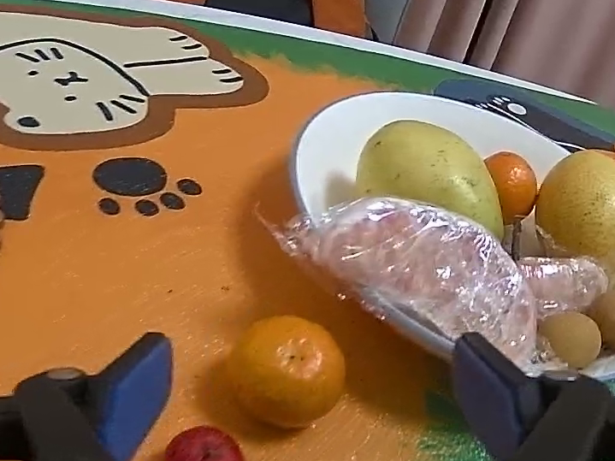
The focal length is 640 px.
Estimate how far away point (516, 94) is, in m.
0.531
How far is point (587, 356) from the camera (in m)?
0.243
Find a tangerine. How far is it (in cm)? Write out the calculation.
Pixel: (286, 369)
Opposite edges: (240, 339), (335, 403)
Size in the image = sqrt((335 - 240)**2 + (403 - 339)**2) = 115 px
Actual size ~ 3.9 cm
Depth = focal length * actual size / size in the image = 640 * 3.9 / 115 = 21.7 cm
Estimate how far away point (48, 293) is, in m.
0.237
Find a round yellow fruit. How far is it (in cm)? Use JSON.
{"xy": [589, 211], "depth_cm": 28.8}
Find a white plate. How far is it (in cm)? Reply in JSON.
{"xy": [328, 145], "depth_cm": 31.1}
